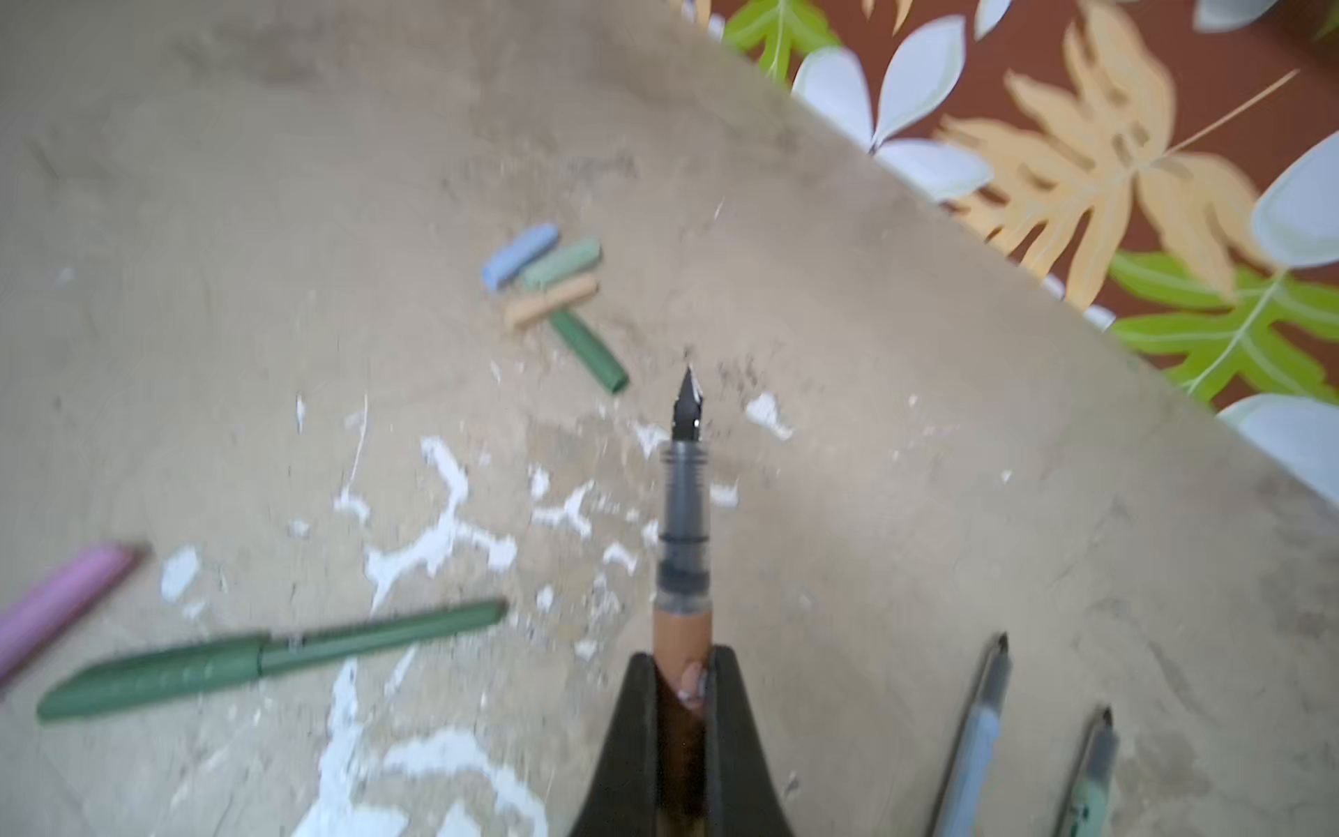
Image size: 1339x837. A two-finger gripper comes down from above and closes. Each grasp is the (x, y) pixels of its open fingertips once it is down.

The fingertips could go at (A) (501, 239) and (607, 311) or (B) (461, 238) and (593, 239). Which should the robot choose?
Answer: A

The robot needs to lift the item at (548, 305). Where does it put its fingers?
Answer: [[471, 299], [608, 287]]

